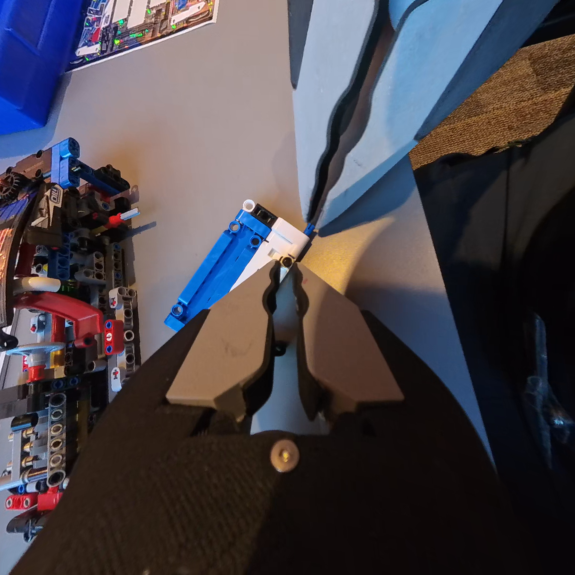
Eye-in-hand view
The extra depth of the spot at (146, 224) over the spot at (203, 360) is 12.2 cm.
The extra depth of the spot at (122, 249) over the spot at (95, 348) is 3.1 cm.
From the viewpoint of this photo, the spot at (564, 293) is 14.6 cm away.
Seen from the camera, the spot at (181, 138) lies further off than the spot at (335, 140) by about 8.3 cm.
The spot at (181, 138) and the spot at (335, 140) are 15.0 cm apart.
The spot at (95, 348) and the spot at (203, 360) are 14.4 cm apart.
